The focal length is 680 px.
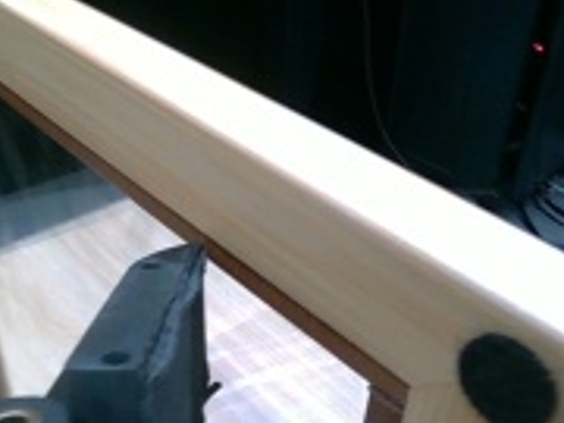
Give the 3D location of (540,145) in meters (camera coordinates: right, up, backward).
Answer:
(0.625, 0.158, -1.630)

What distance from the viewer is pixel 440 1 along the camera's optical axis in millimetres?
1469

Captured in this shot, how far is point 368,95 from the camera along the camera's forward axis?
1599 millimetres

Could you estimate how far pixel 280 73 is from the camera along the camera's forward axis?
1544mm

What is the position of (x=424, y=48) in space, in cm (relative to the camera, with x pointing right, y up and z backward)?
(32.1, 36.4, -153.7)

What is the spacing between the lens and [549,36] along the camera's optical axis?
57.48 inches

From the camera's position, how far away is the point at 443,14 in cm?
147.8

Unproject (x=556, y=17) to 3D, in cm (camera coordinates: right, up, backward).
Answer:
(57.5, 40.6, -142.5)

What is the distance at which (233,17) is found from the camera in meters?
1.479

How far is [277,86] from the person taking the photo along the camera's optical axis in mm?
1564

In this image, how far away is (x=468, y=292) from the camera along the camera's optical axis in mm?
69

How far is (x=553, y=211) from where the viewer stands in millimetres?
1772
